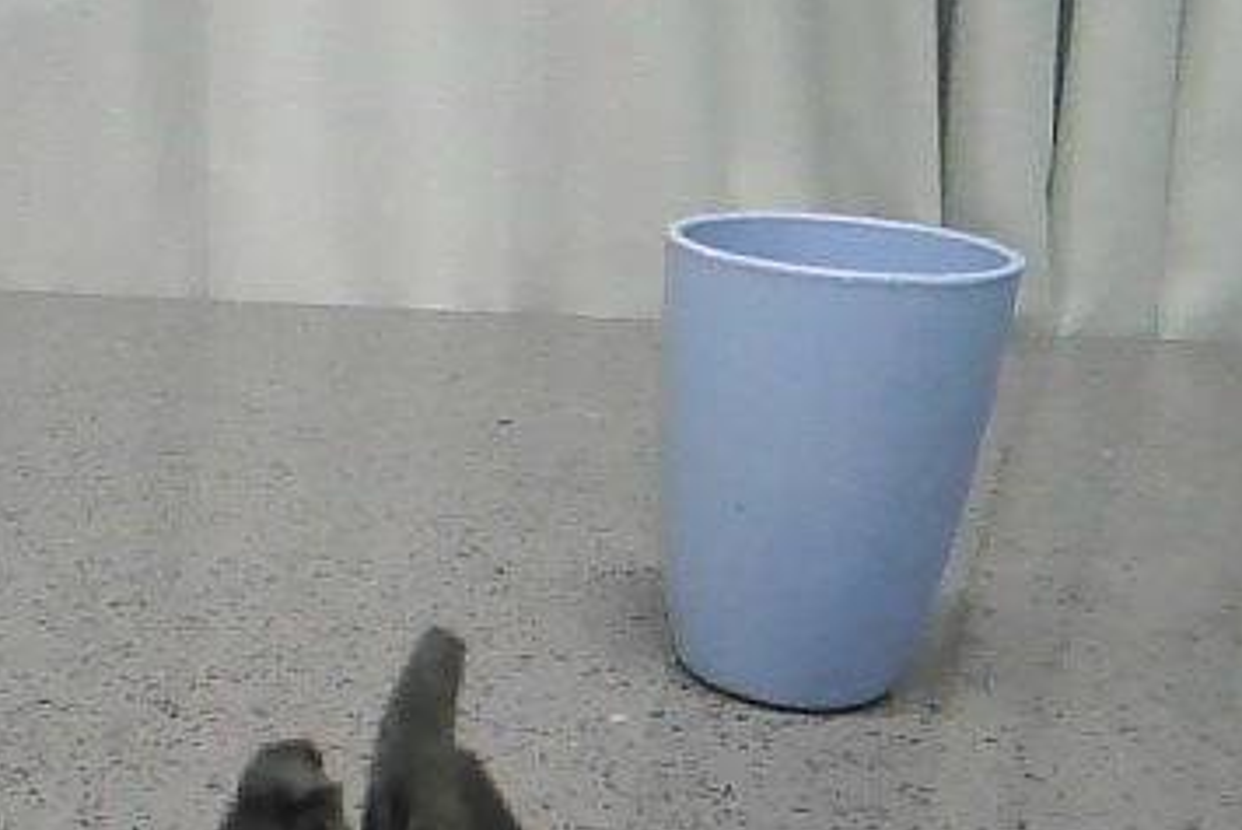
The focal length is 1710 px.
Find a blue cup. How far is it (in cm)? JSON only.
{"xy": [837, 344], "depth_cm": 36.0}
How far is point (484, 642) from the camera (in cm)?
43.0
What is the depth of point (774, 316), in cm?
36.4
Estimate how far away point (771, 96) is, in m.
0.777
